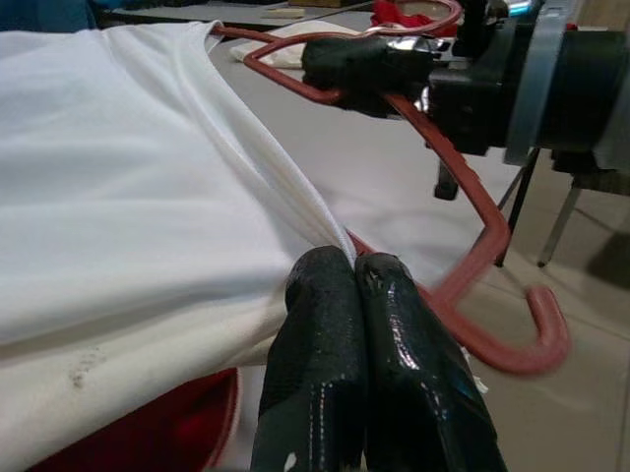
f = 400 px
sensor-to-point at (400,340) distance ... 6.2 centimetres
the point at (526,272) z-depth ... 108.0 centimetres
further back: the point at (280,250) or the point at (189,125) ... the point at (189,125)
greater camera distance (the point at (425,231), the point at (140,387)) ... the point at (425,231)
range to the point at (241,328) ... 9.4 centimetres
